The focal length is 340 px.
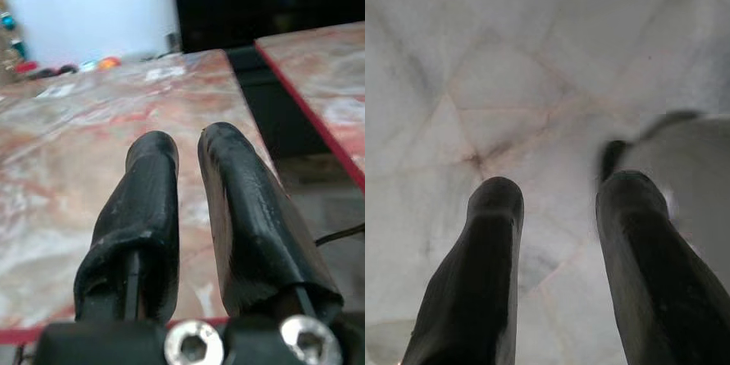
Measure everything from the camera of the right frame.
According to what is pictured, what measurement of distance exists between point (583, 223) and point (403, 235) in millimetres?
342

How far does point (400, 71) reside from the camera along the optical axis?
1.871 feet

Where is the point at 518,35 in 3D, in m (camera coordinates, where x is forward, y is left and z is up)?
(0.543, 0.049, 0.242)

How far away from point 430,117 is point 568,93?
244 millimetres

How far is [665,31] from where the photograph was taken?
525mm

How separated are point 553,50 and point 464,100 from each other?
0.17m

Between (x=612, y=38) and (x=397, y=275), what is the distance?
1.915ft

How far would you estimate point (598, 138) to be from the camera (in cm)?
56.0

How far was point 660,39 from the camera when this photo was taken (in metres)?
0.53

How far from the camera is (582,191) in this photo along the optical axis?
0.58 m

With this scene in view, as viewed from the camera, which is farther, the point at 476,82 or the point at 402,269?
the point at 402,269

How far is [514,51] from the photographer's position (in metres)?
0.55

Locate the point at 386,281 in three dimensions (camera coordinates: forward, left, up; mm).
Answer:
(651, 317, -196)

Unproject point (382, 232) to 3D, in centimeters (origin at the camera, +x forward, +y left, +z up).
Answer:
(63.3, 31.9, -9.6)

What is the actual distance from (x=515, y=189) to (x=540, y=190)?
484 millimetres

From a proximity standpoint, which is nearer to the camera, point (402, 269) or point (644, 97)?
point (644, 97)

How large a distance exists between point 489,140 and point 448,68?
14.0 cm

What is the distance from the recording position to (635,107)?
0.55m

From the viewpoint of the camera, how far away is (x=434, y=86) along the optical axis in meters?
0.57

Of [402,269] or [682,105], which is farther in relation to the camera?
[402,269]

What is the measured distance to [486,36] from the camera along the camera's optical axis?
0.55 m
